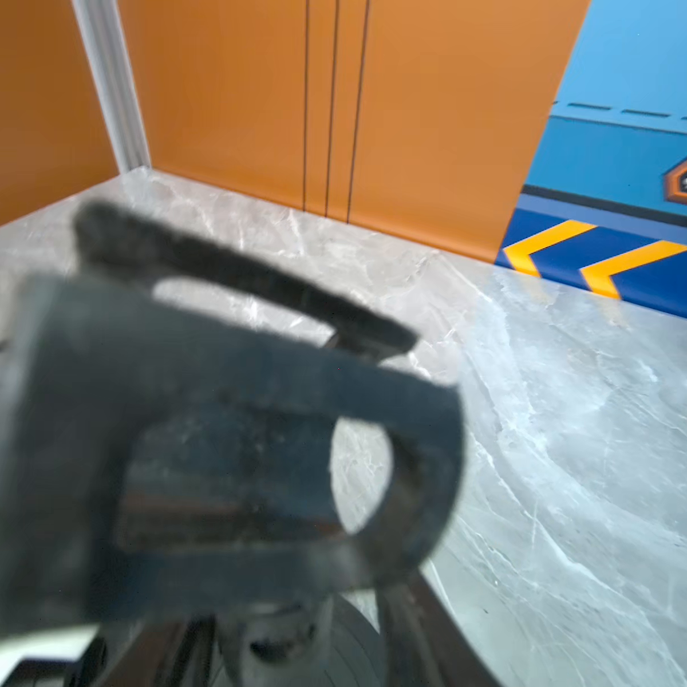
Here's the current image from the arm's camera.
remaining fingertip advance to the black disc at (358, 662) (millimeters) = 35
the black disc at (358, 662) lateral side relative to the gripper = right
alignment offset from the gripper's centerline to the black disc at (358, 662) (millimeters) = 27 to the right, 119 down
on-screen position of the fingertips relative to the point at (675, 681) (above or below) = above
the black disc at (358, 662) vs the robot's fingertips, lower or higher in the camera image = lower
